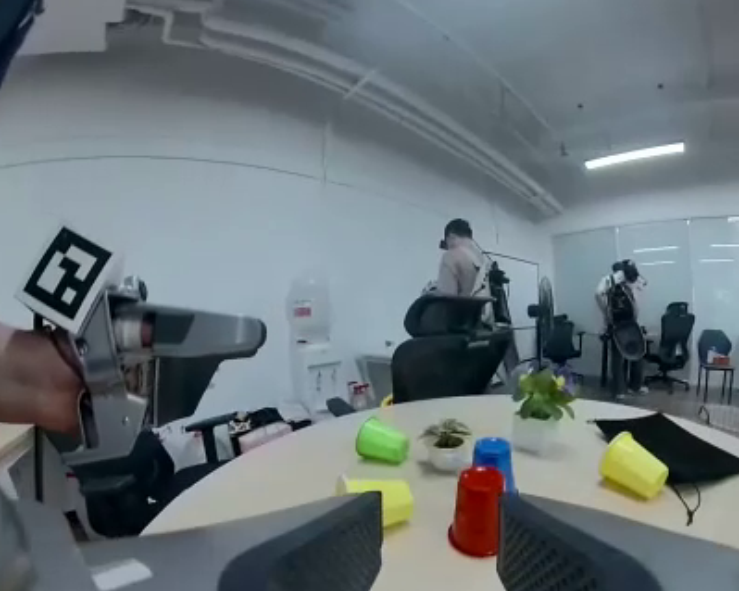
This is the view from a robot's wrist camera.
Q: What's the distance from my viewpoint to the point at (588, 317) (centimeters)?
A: 339.9 cm.
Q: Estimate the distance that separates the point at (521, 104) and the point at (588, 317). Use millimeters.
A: I get 3128 mm.
